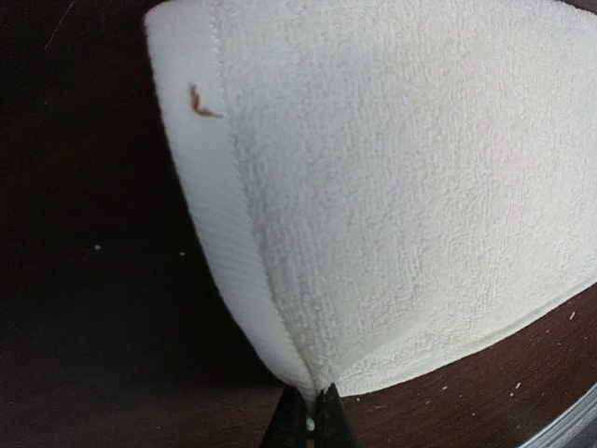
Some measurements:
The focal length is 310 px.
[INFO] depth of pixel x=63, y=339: 7.8 cm.
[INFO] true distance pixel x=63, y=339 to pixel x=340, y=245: 9.5 cm.
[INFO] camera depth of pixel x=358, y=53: 7.2 cm.
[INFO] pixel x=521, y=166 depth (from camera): 9.2 cm.
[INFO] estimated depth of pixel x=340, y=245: 8.7 cm.
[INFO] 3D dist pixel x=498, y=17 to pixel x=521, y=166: 5.3 cm.
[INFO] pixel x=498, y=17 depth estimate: 7.3 cm.
